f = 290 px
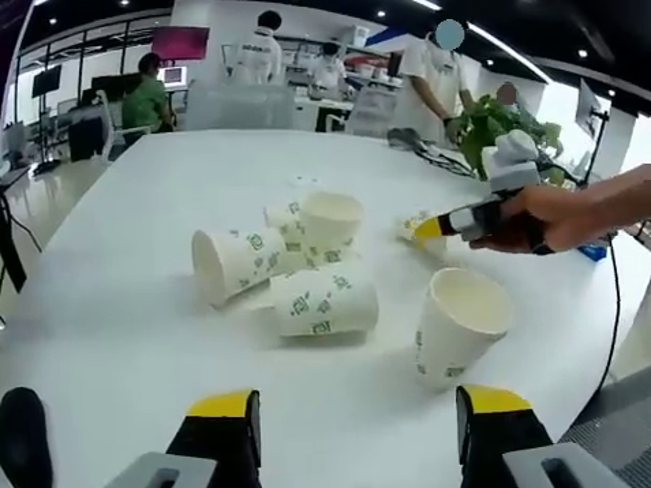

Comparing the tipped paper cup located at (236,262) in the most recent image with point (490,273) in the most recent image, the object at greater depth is point (490,273) in the most recent image.
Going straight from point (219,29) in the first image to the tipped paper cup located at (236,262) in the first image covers 408 centimetres.
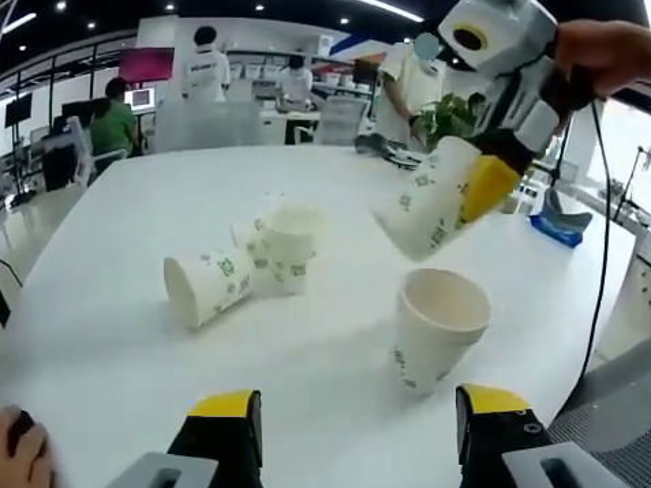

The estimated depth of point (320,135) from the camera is 218 centimetres.
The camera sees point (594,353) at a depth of 24 centimetres.
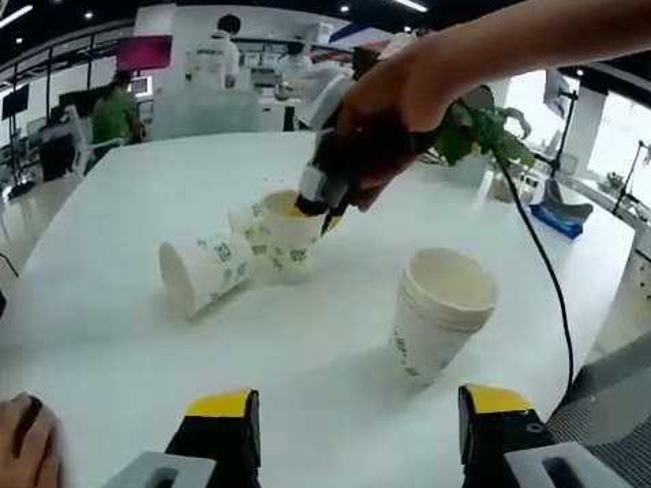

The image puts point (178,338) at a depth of 24 centimetres.
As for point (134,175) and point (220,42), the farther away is point (220,42).
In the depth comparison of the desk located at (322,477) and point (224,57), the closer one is the desk located at (322,477).
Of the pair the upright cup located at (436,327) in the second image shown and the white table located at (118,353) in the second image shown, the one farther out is the white table.
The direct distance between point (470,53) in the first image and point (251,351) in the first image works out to 593 centimetres.
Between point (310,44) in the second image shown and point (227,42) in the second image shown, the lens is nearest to point (227,42) in the second image shown.
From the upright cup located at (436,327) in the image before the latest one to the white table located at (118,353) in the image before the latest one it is 29 centimetres.
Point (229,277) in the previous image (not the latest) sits 26 centimetres from the camera.
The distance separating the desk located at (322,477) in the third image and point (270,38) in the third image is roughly 511 centimetres.
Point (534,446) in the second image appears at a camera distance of 5 centimetres.
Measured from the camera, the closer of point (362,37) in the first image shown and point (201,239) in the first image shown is point (201,239) in the first image shown.
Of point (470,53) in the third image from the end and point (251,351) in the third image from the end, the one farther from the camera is point (470,53) in the third image from the end.
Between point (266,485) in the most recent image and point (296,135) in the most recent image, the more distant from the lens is point (296,135) in the most recent image.
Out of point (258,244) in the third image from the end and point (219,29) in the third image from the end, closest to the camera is point (258,244) in the third image from the end.
